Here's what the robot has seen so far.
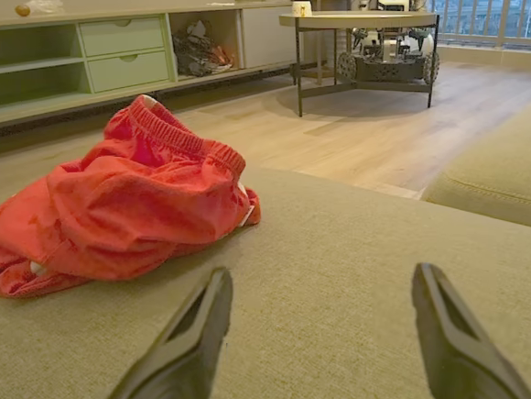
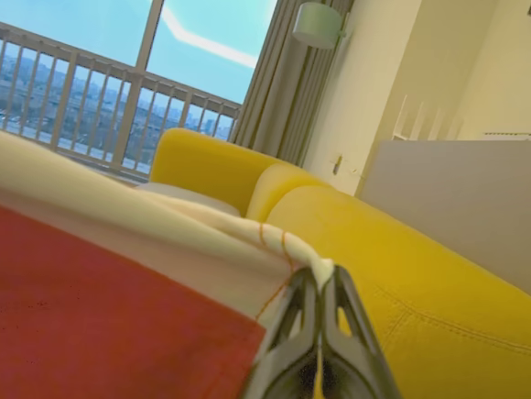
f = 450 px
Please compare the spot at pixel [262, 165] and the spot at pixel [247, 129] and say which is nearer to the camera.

spot at pixel [262, 165]

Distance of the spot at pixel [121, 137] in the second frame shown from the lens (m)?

3.83

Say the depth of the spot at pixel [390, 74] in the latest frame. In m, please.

1.71

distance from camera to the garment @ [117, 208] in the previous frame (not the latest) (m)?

0.35

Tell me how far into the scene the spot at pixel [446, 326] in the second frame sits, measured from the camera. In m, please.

0.37

